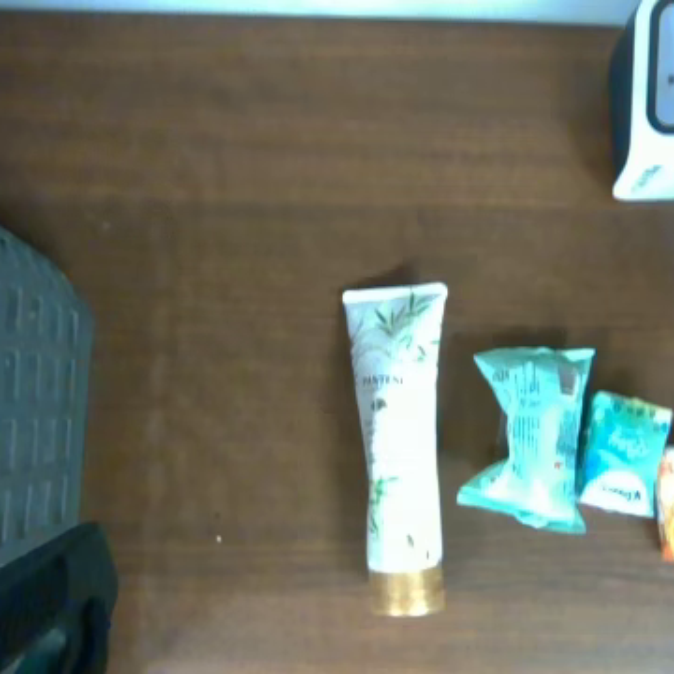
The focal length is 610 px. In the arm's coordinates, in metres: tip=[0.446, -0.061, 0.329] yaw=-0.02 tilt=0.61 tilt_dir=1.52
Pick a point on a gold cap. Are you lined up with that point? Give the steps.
Gold cap: at (407, 592)
Spot straight below the gripper: (406, 460)
Offset right in the picture ≈ 0.002 m
Offset up in the picture ≈ -0.081 m
Picture right, in the arm's axes = (cos(yaw), sin(yaw)) = (cos(-0.02), sin(-0.02)) = (1.000, -0.020)
Picture up, in the arm's axes = (-sin(yaw), cos(yaw)) = (0.020, 1.000)
Move = offset right · picture right + offset up · picture up = 0.002 · (1.000, -0.020) + (-0.081) · (0.020, 1.000) = (0.000, -0.081) m
Target = tip + move = (0.446, -0.061) + (0.000, -0.081) = (0.446, -0.142) m
Length of the move = √(0.000² + (-0.081)²) = 0.081 m
Lined up (within 0.02 m)? 0.081 ≥ 0.02, so no
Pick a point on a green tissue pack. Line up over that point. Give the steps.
Green tissue pack: at (628, 422)
Spot straight below the gripper: (406, 460)
Offset right in the picture ≈ 0.148 m
Offset up in the picture ≈ 0.025 m
Picture right, in the arm's axes = (cos(yaw), sin(yaw)) = (cos(-0.02), sin(-0.02)) = (1.000, -0.020)
Picture up, in the arm's axes = (-sin(yaw), cos(yaw)) = (0.020, 1.000)
Move = offset right · picture right + offset up · picture up = 0.148 · (1.000, -0.020) + 0.025 · (0.020, 1.000) = (0.148, 0.022) m
Target = tip + move = (0.446, -0.061) + (0.148, 0.022) = (0.594, -0.039) m
Length of the move = √(0.148² + 0.022²) = 0.150 m
Lined up before the move (within 0.02 m)? 0.150 ≥ 0.02, so no
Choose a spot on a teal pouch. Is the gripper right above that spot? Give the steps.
Teal pouch: at (523, 487)
Spot straight below the gripper: (406, 460)
Offset right in the picture ≈ 0.074 m
Offset up in the picture ≈ -0.017 m
Picture right, in the arm's axes = (cos(yaw), sin(yaw)) = (cos(-0.02), sin(-0.02)) = (1.000, -0.020)
Picture up, in the arm's axes = (-sin(yaw), cos(yaw)) = (0.020, 1.000)
Move = offset right · picture right + offset up · picture up = 0.074 · (1.000, -0.020) + (-0.017) · (0.020, 1.000) = (0.074, -0.018) m
Target = tip + move = (0.446, -0.061) + (0.074, -0.018) = (0.520, -0.079) m
Length of the move = √(0.074² + (-0.018)²) = 0.076 m
Lined up (within 0.02 m)? 0.076 ≥ 0.02, so no
